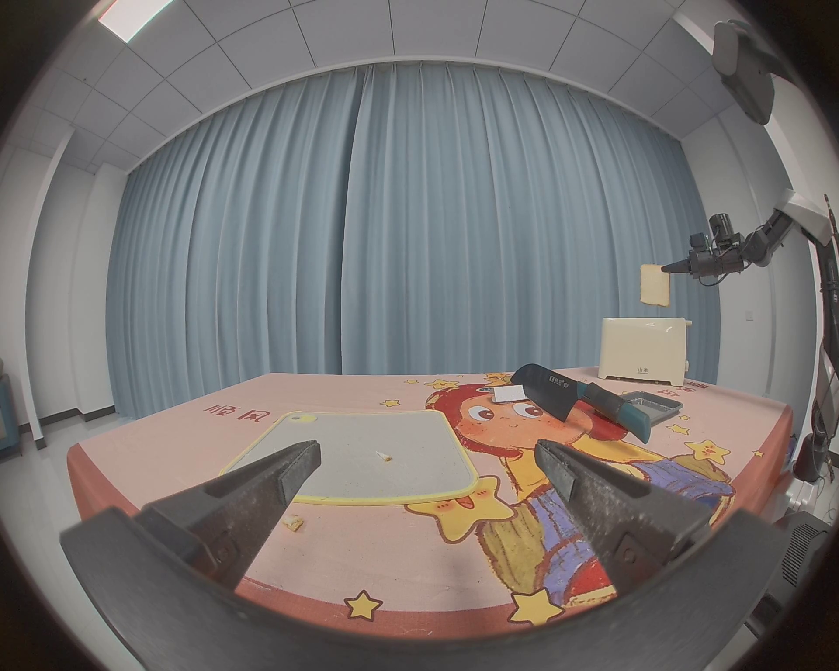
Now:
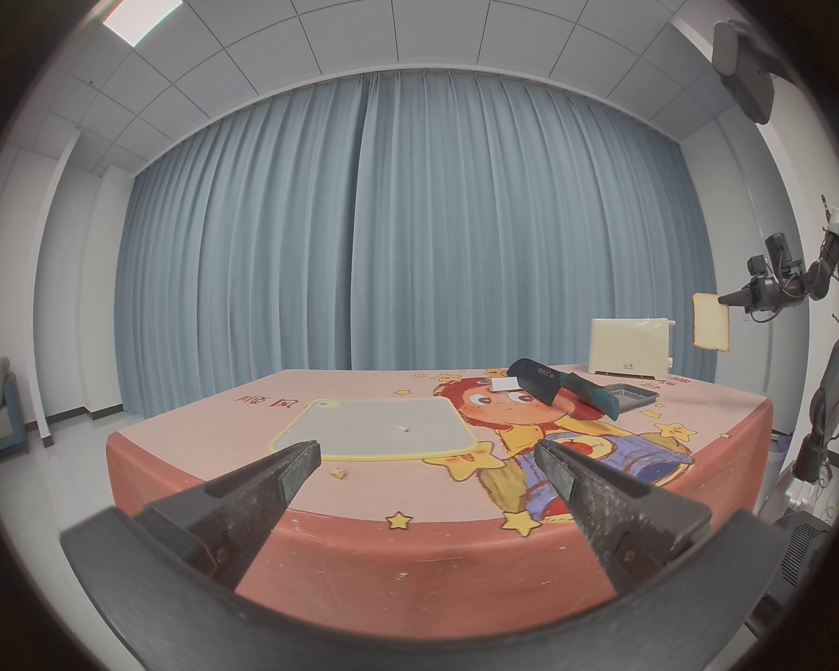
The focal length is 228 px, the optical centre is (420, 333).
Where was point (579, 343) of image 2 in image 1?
[582, 343]
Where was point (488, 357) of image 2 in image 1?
[487, 361]
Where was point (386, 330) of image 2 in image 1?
[379, 331]
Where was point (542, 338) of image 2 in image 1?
[544, 338]
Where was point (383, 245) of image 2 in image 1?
[376, 241]
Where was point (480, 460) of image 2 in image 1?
[481, 506]
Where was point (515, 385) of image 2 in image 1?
[521, 395]
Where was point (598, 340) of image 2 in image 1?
[609, 341]
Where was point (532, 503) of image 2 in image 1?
[552, 575]
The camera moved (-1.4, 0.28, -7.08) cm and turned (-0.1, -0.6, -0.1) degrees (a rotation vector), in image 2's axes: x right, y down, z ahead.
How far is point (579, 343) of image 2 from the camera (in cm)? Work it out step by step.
In image 1: (582, 343)
Lens distortion: too large to triangulate
Estimated depth ≈ 119.8 cm
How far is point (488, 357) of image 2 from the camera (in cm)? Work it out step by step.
In image 1: (487, 361)
Lens distortion: small
Corrected for the turn = (487, 361) rotated by (0.1, 0.6, 0.1) degrees = (490, 361)
Shift in y = 361 - 357 = 4 px, too small to triangulate
Estimated depth ≈ 120.1 cm
